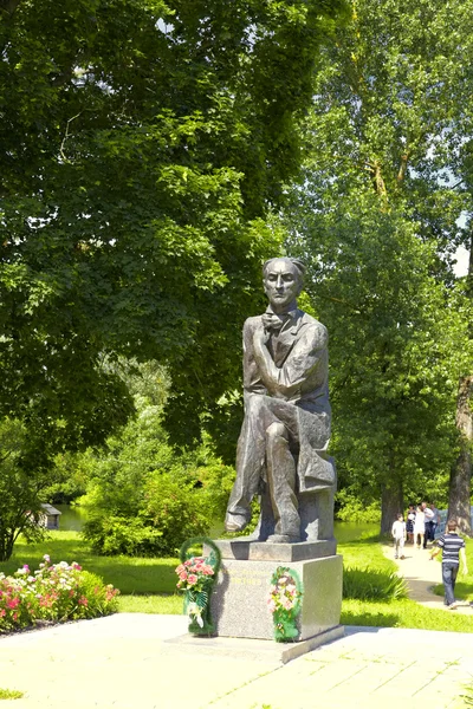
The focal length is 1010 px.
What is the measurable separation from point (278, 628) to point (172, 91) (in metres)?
11.1

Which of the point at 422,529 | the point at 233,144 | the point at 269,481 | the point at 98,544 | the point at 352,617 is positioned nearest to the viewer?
the point at 269,481

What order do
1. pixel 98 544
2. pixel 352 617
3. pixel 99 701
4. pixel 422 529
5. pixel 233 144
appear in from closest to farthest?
pixel 99 701, pixel 352 617, pixel 233 144, pixel 98 544, pixel 422 529

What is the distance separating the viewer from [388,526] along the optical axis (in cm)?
3581

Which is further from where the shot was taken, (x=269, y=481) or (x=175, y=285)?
(x=175, y=285)

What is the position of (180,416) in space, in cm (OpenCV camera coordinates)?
(-111, 123, 2003)

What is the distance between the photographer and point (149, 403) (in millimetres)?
38969

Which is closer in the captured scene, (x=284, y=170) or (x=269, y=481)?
(x=269, y=481)

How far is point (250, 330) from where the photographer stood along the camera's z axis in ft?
37.1

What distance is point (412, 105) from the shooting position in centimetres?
3272

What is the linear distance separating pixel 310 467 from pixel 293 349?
1.30 meters

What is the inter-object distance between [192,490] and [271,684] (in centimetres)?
2032

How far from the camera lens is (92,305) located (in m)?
15.7

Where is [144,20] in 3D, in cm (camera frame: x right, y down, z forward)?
(-155, -564, 1709)

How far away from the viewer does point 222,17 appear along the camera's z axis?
715 inches

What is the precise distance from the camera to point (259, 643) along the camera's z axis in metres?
9.80

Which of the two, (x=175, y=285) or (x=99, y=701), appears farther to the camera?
(x=175, y=285)

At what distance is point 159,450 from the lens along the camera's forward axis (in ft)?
105

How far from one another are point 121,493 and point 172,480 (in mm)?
1770

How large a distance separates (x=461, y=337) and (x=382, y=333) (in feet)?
7.85

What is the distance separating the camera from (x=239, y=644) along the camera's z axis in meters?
9.74

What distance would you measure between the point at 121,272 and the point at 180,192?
1.61 metres

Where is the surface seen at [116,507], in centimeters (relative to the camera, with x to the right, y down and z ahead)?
(-324, 413, 2731)
